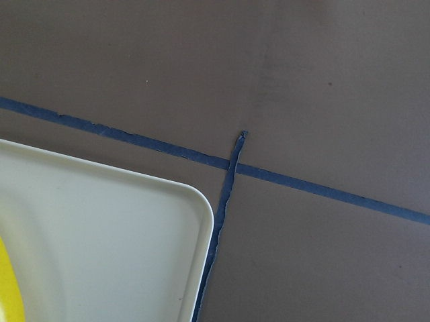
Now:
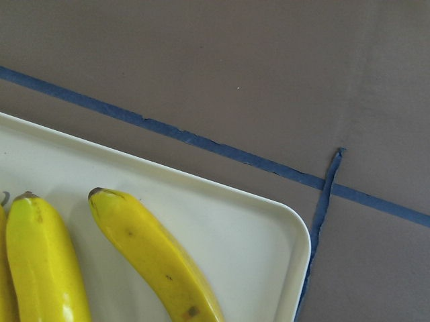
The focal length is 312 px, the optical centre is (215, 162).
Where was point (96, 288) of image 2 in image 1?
[22, 270]
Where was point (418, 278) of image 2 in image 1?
[315, 241]
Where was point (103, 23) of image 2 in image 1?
[14, 28]
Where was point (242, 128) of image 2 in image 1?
[152, 118]
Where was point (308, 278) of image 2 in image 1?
[216, 247]
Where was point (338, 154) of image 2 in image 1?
[241, 137]
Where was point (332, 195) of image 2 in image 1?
[236, 174]
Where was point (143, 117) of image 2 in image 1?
[58, 114]
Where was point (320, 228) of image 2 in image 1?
[226, 203]
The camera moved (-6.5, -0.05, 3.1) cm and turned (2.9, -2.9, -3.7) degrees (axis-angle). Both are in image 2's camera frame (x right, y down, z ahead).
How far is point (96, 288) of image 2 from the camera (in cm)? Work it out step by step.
Same point in image 1: (22, 270)
Lens distortion: small
With the camera's turn undone = (22, 270) rotated by (-2.9, 2.9, 3.7) degrees = (33, 272)
Parallax in x = 33 - 96 = -63 px
Pixels from centre = 33 - 215 = -182 px
Depth = (focal length × move right - pixels from centre × move ahead) / parallax = (312 × (-6.5) - (-182) × 3.1) / (-63) = (-2028 - (-564.2)) / (-63) = -1463.8 / (-63) = 23.2 cm
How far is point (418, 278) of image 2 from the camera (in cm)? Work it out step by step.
Same point in image 1: (315, 241)
Lens distortion: small
With the camera's turn undone = (315, 241) rotated by (-2.9, 2.9, 3.7) degrees = (328, 267)
Parallax in x = 328 - 418 = -90 px
Pixels from centre = 328 - 215 = 113 px
Depth = (focal length × move right - pixels from centre × move ahead) / parallax = (312 × (-6.5) - 113 × 3.1) / (-90) = (-2028 - 350.3) / (-90) = -2378.3 / (-90) = 26.4 cm
